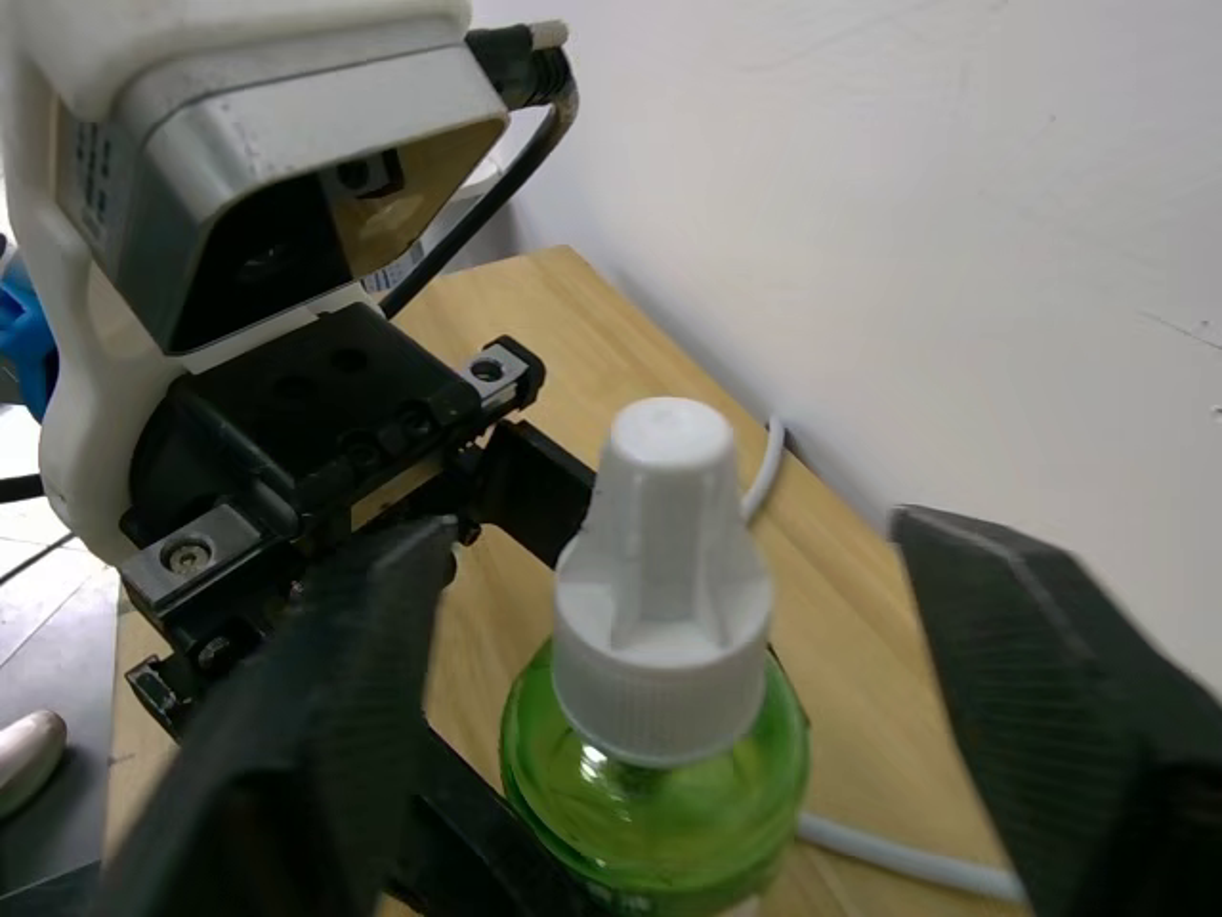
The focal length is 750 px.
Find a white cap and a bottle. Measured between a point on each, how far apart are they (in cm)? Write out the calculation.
White cap: pixel (663, 587), depth ≈ 8.3 cm
Bottle: pixel (655, 736), depth ≈ 9.0 cm
Offset in the image plane ≈ 1.9 cm
Depth offset = 9.0 - 8.3 = 0.7 cm
Total distance = √(offset in the image plane² + depth offset²) = √(1.9² + 0.7²) = 2.0 cm
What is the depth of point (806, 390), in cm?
33.7
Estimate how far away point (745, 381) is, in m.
0.39
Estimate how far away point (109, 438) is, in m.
0.12
